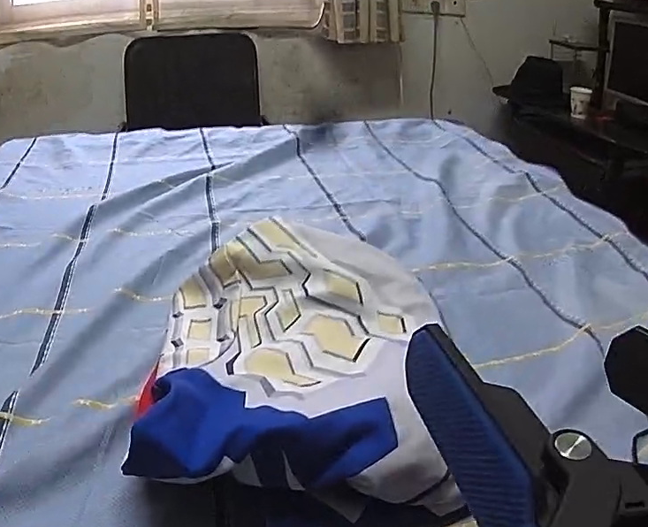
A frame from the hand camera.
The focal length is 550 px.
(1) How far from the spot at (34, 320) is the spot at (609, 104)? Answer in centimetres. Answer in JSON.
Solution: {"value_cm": 171.6}
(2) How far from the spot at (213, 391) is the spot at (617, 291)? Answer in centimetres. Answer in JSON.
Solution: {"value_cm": 44.6}
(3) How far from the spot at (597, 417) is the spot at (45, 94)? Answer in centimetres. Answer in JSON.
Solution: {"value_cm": 174.7}
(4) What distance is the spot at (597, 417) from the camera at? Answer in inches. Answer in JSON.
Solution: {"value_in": 14.7}
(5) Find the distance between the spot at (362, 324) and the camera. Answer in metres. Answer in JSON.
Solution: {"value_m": 0.366}
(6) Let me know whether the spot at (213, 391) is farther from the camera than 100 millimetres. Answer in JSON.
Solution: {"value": true}
